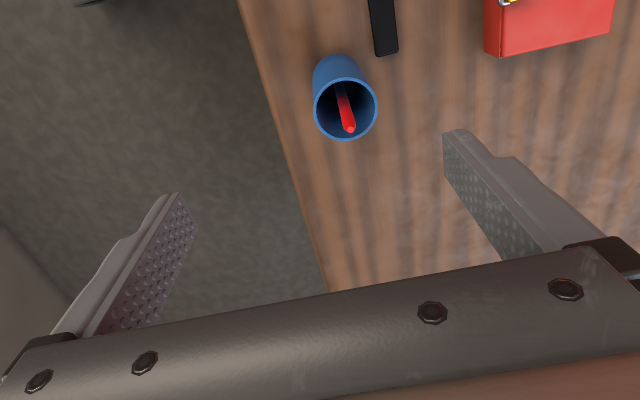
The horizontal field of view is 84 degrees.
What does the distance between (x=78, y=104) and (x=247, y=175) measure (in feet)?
2.077

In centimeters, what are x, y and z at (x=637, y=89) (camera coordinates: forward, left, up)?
(48.8, -43.6, 15.2)

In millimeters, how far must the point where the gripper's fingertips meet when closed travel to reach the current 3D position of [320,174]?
395

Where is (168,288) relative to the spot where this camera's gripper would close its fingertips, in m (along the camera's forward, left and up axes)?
(-0.024, 0.051, -0.039)

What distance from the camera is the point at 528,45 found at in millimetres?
405

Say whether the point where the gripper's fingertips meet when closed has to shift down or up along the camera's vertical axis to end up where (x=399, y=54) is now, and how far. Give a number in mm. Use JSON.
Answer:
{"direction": "up", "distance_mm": 180}

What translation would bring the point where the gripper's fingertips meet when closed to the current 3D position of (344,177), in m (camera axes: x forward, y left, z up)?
(0.397, -0.041, 0.027)

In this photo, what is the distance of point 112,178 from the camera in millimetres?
1413

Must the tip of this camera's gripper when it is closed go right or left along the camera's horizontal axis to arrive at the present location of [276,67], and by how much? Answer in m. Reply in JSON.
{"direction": "left", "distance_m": 0.053}

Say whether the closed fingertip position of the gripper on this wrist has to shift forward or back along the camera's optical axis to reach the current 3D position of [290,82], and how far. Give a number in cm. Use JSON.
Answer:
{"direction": "forward", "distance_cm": 32.0}

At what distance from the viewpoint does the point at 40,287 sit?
1.631 metres

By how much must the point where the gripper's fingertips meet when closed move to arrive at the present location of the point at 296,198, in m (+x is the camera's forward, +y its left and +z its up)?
(1.329, 0.094, -0.001)

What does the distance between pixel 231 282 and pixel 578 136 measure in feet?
5.018

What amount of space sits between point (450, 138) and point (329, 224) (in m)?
0.466

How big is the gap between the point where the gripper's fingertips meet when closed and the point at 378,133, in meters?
0.382

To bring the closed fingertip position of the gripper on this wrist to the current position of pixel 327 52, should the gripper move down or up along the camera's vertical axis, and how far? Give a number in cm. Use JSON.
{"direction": "up", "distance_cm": 18.1}

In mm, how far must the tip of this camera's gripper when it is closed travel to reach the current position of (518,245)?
84

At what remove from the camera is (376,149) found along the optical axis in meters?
0.526

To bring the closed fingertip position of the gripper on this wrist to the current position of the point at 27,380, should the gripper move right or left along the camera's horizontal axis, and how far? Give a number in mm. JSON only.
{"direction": "left", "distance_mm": 50}

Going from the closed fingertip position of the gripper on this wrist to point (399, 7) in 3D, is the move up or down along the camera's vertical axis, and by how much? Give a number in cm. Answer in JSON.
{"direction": "up", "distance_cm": 22.5}
